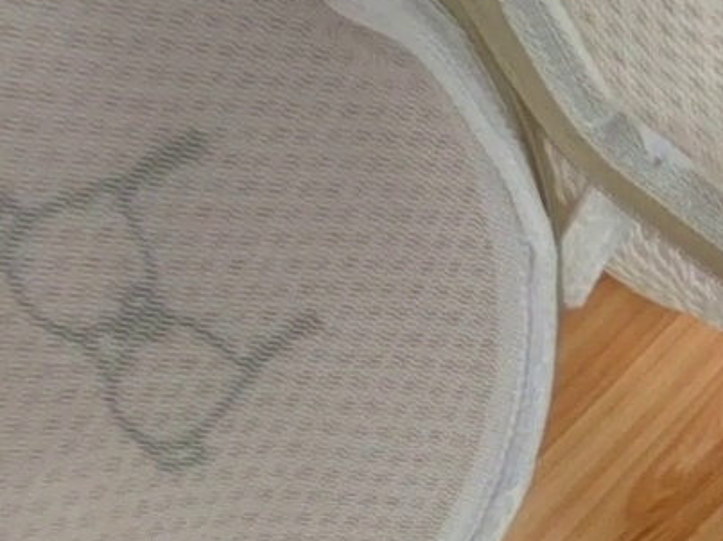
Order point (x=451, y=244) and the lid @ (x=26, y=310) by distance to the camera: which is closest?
The lid @ (x=26, y=310).
